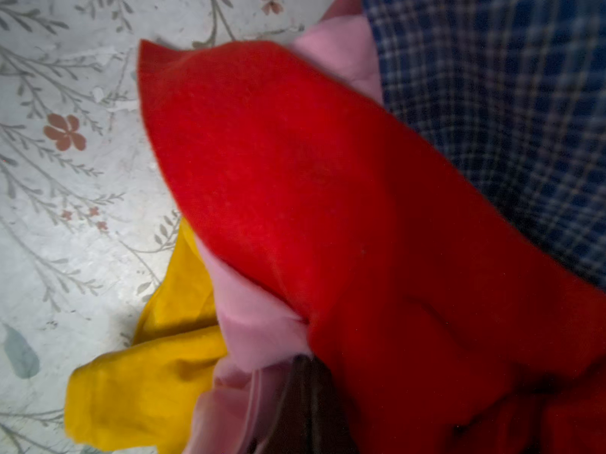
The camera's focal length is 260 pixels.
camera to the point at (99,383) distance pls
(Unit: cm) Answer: 10.6 cm
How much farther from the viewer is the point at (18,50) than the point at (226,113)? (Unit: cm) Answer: 2.0 cm
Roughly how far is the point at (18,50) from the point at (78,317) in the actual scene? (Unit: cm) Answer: 10.5 cm
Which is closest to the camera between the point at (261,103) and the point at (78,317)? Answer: The point at (261,103)
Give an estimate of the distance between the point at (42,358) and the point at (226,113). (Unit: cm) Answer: 13.8 cm
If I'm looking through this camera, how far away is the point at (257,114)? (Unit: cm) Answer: 7.9 cm
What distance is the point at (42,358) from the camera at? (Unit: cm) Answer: 12.2 cm
